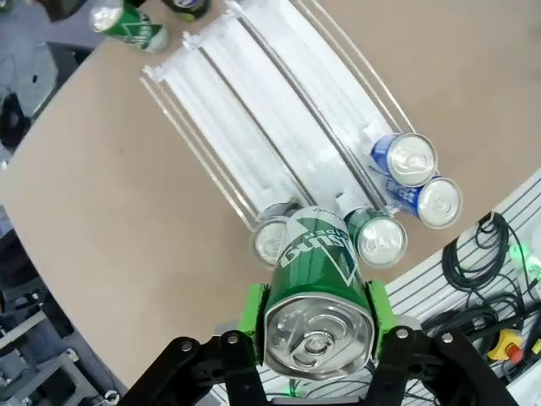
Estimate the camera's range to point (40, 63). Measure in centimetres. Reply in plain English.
In this image, the depth of point (40, 63) is roughly 86.9 centimetres.
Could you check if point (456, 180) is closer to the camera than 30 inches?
yes
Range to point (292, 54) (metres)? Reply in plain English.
In this image, the depth of point (292, 54) is roughly 0.383 metres.
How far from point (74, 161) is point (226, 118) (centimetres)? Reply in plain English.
The distance from point (226, 118) to point (74, 161) is 29.4 centimetres.
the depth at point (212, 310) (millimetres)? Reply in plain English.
In this image, the depth of point (212, 310) is roughly 487 millimetres.
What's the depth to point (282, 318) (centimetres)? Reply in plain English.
From the lens, point (282, 318) is about 11.3 centimetres away.
